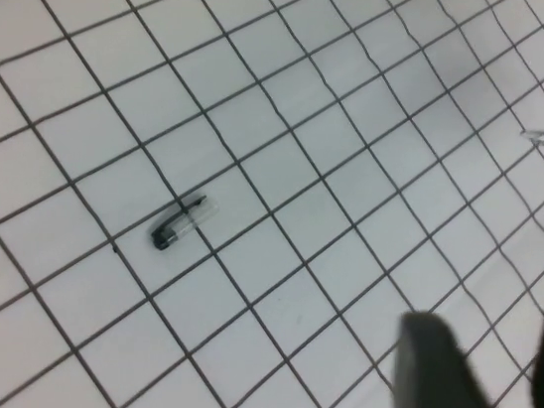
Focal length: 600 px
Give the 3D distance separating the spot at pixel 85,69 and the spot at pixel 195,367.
About 0.205 m
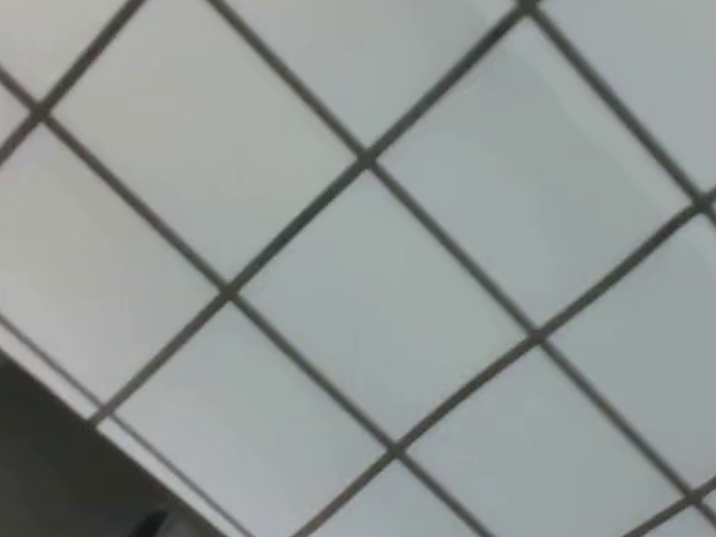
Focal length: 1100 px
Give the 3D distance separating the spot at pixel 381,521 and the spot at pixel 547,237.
About 0.066 m
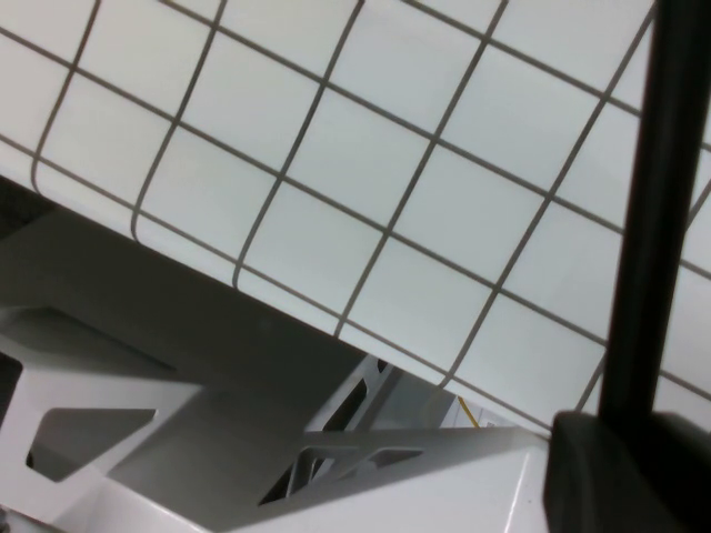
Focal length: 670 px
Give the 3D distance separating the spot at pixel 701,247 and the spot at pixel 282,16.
About 0.179 m
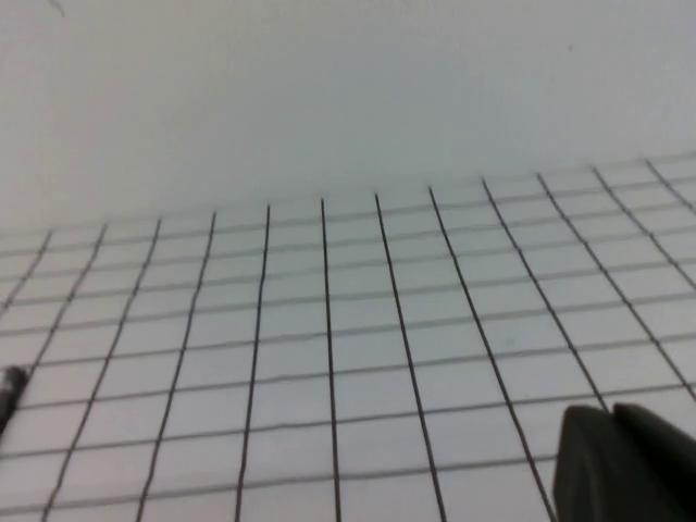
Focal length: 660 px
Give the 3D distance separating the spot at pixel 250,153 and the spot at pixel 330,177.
About 0.073 m
